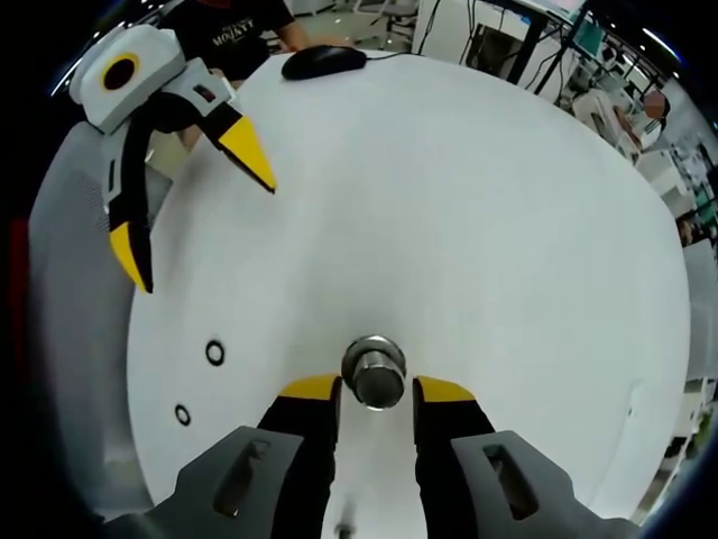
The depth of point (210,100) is 9 cm.
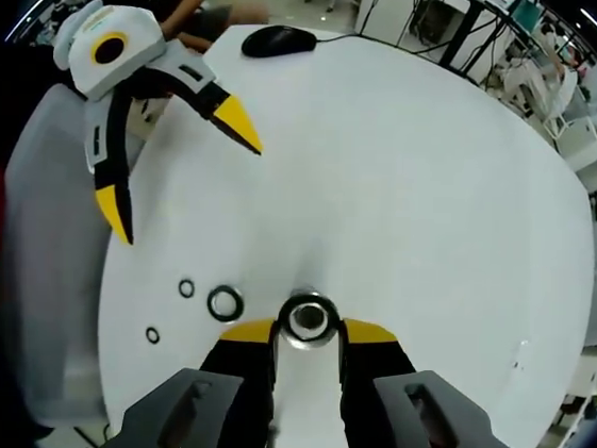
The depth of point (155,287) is 19 cm.
